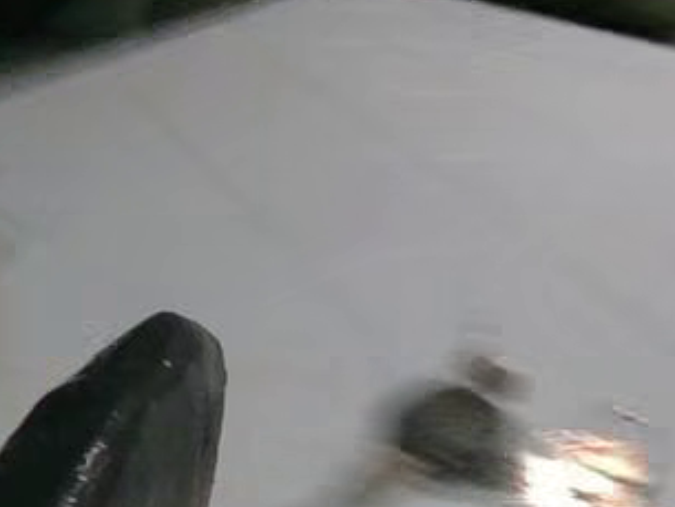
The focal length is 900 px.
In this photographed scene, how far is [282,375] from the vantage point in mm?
276

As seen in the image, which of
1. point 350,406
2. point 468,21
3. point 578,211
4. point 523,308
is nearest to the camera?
point 350,406

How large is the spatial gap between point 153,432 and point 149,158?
35.8 centimetres

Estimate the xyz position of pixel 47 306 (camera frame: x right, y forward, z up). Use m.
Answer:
(-0.094, 0.299, -0.018)

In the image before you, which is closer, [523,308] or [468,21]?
[523,308]

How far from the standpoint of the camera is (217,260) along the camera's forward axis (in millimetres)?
343

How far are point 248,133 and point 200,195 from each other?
0.085m

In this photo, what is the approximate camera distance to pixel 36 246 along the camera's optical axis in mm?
335

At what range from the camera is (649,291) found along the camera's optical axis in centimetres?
36.2

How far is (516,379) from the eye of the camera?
0.285 m

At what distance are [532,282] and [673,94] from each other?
1.512ft

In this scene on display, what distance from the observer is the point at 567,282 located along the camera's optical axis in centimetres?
35.9

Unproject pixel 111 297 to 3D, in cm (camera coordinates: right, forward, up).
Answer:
(-7.6, 30.9, -1.5)

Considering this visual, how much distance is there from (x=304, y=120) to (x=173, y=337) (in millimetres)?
415

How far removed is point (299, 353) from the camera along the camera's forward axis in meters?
0.288

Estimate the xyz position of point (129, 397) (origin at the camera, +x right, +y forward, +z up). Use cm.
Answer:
(-1.8, 7.9, -1.3)

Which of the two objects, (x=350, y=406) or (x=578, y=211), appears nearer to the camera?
(x=350, y=406)

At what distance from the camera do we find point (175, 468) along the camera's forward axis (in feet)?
0.279

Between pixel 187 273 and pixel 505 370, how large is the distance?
0.394 ft

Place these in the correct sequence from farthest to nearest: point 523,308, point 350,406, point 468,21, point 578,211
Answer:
1. point 468,21
2. point 578,211
3. point 523,308
4. point 350,406

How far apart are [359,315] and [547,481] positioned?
9.8 cm

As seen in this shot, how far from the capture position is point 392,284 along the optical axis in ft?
1.114
